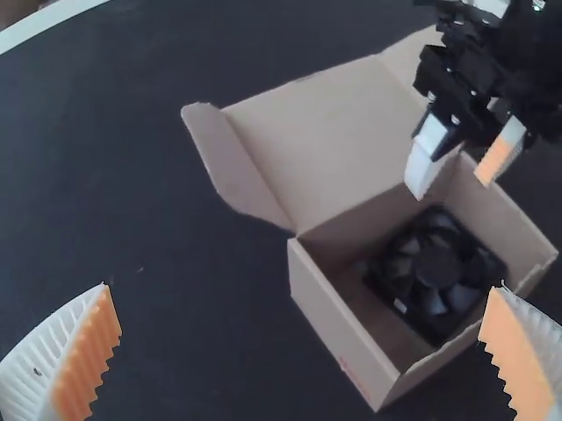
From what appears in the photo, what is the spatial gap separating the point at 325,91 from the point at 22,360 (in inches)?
13.76

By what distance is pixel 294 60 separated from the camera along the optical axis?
61.4 cm

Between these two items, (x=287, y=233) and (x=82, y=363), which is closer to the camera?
(x=82, y=363)

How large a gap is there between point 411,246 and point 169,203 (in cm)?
24.0

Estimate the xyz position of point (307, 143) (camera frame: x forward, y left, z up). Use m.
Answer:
(0.371, -0.004, 0.058)

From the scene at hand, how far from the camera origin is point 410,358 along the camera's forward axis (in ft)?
1.230

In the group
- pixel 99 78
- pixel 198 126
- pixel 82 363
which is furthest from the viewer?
pixel 99 78

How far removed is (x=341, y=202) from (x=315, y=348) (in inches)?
4.88

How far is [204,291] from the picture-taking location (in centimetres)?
41.5

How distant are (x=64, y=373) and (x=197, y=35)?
65.7cm

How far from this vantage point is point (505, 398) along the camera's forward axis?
1.149 feet

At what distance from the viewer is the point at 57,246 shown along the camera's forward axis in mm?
440

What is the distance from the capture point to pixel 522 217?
13.65 inches

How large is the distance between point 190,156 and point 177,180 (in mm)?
35

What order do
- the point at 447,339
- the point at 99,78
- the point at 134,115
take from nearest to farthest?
the point at 447,339, the point at 134,115, the point at 99,78

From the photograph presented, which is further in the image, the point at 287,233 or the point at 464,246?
the point at 287,233

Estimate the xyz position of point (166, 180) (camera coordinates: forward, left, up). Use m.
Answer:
(0.491, 0.143, 0.041)

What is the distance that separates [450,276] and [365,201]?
9.1 centimetres

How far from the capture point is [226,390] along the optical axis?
362mm

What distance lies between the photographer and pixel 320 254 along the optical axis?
1.237 ft

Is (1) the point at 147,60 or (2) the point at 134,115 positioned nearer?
(2) the point at 134,115

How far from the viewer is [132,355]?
37.6 centimetres

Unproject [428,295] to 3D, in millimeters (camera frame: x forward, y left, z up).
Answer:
(365, -98, -59)
